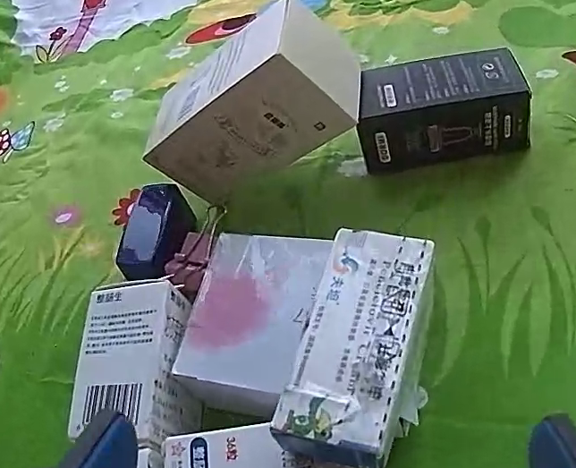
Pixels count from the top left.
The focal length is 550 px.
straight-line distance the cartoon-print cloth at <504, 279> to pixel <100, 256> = 0.212 m
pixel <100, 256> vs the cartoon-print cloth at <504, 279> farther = pixel <100, 256>
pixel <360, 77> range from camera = 0.260 m
